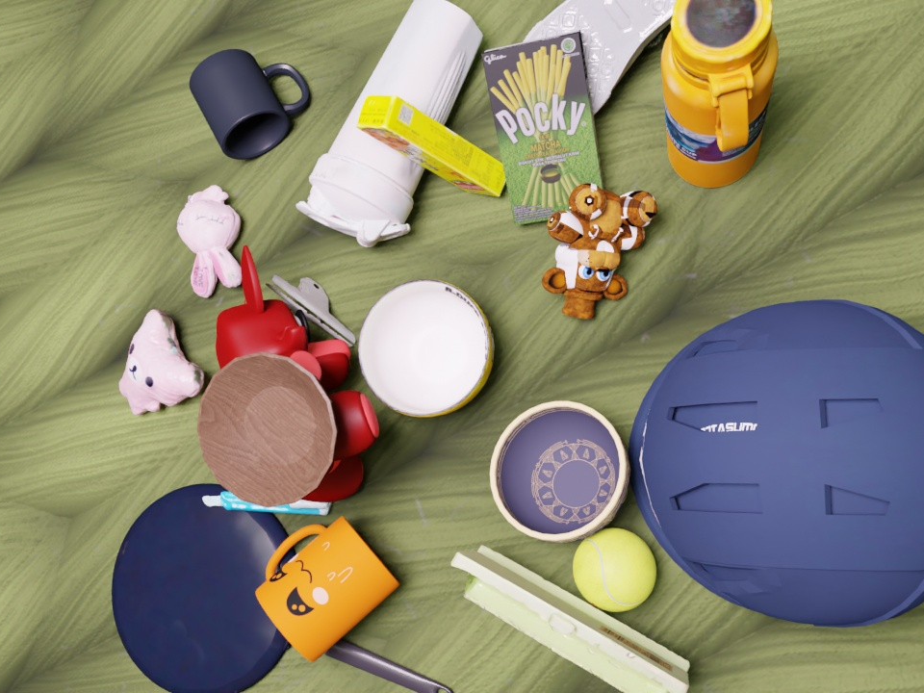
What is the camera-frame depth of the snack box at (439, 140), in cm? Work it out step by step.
Edge pixels: (362, 104), (504, 188)
True span across the view ≈ 14.0 cm
Apparent span = √((504 − 362)² + (188 − 104)²) = 165 px
Focal length ≈ 880 px
Depth = focal length × true span / apparent span = 880 × 14.0 / 165 = 74.7 cm
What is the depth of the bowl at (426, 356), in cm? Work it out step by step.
Edge pixels: (426, 279), (426, 417)
True span across the view ≈ 12.0 cm
Apparent span = 417 − 279 = 138 px
Depth = focal length × true span / apparent span = 880 × 12.0 / 138 = 76.5 cm
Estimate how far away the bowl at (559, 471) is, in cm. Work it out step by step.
Edge pixels: (559, 401), (559, 542)
True span across the view ≈ 11.6 cm
Apparent span = 542 − 401 = 141 px
Depth = focal length × true span / apparent span = 880 × 11.6 / 141 = 72.4 cm
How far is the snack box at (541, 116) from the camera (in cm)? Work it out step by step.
Edge pixels: (530, 41), (561, 210)
True span across the view ≈ 14.6 cm
Apparent span = √((561 − 530)² + (210 − 41)²) = 172 px
Depth = focal length × true span / apparent span = 880 × 14.6 / 172 = 74.7 cm
